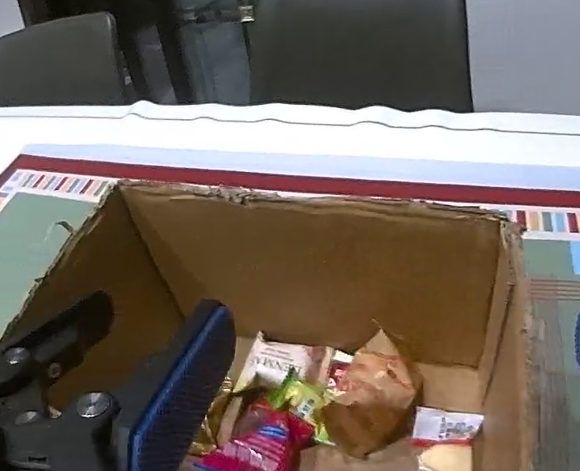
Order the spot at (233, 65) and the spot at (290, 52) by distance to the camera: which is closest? the spot at (290, 52)
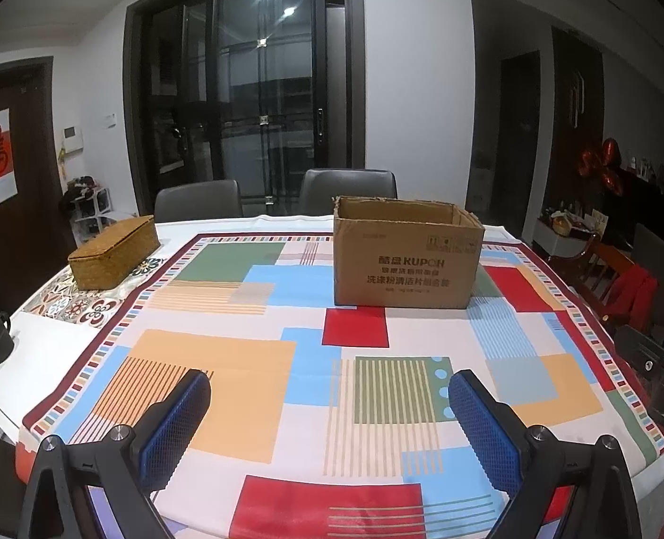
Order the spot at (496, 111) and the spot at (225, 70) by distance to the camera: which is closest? the spot at (225, 70)
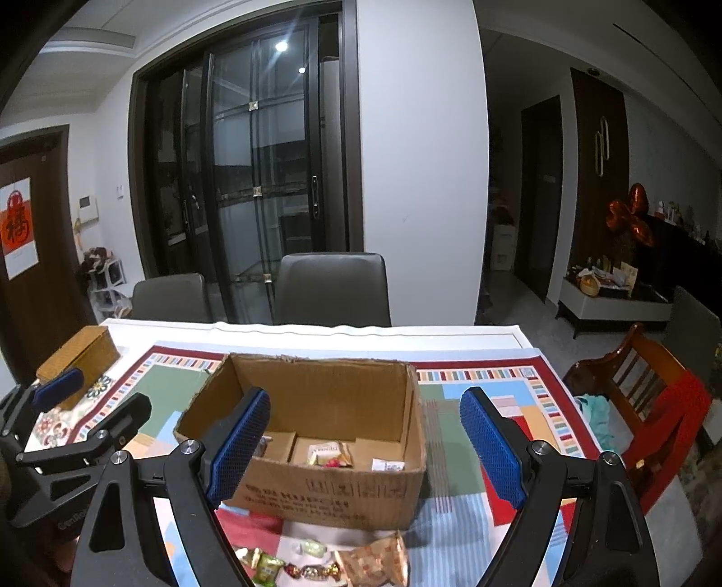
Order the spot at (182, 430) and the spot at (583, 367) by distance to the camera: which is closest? the spot at (182, 430)
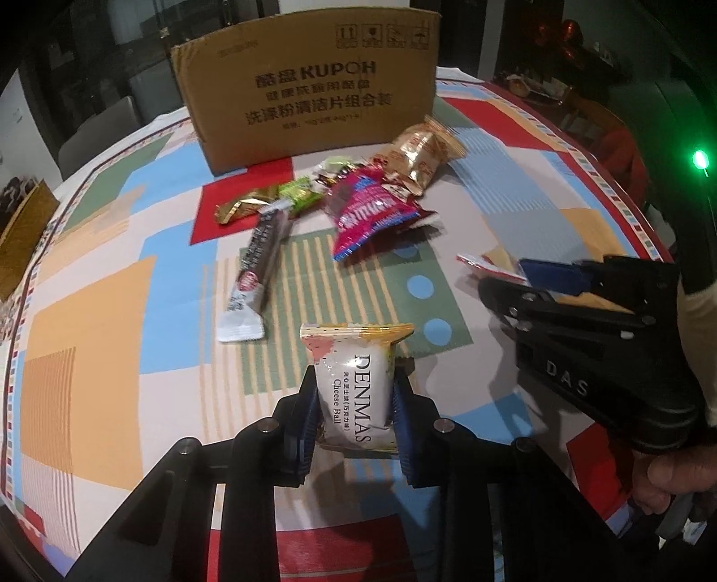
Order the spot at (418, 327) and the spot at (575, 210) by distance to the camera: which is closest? the spot at (418, 327)
